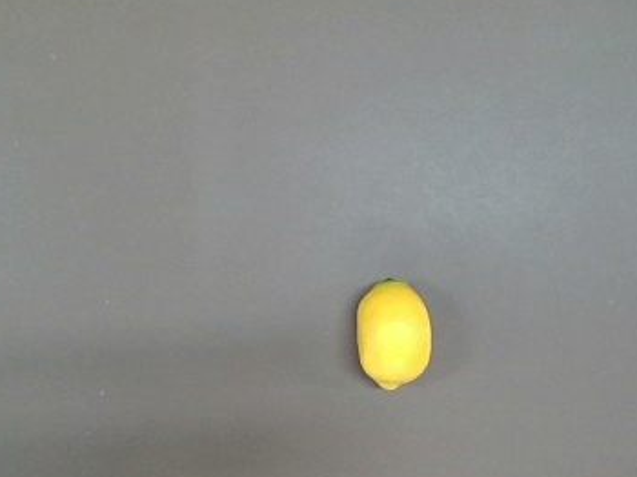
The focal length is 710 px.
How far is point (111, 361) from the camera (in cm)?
62.6
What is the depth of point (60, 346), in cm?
62.5
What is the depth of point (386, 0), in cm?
58.2
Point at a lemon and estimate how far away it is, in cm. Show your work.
Location: (392, 335)
Endpoints: (394, 279), (394, 388)
Span in pixels = 388 - 279 = 109 px
Physical span ≈ 8.9 cm
Distance from the camera = focal length * physical span / span in pixels = 710 * 8.9 / 109 = 58.0 cm
